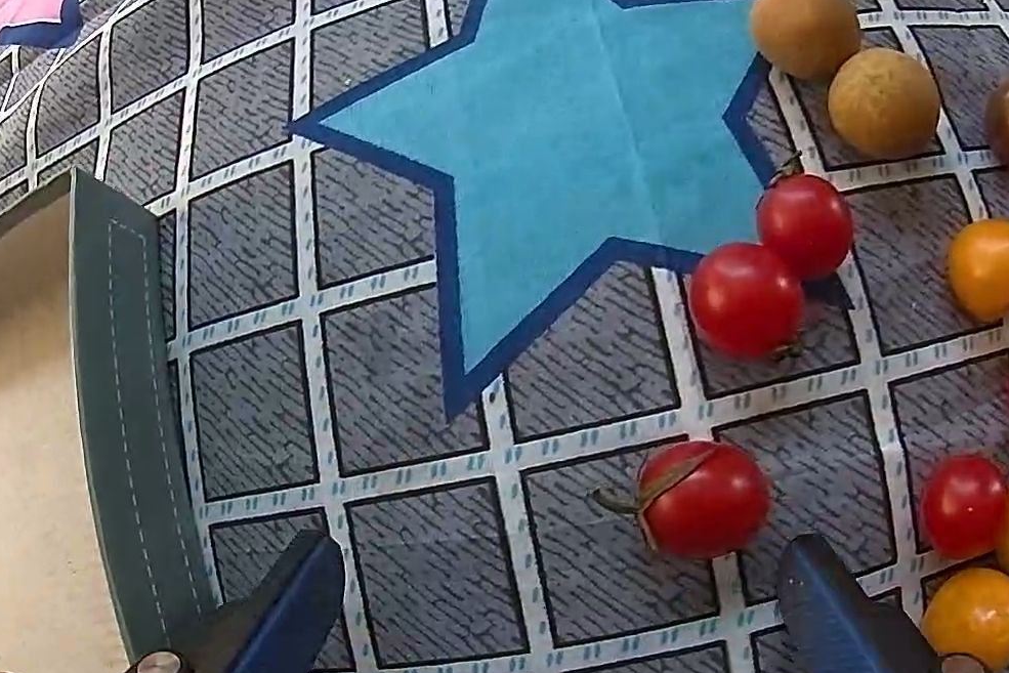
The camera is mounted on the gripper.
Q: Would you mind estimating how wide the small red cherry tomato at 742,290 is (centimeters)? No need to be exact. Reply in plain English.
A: Edge to edge, the small red cherry tomato at 742,290 spans 2 cm.
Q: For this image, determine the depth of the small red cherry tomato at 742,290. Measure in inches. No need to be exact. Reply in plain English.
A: The camera is separated from the small red cherry tomato at 742,290 by 4 in.
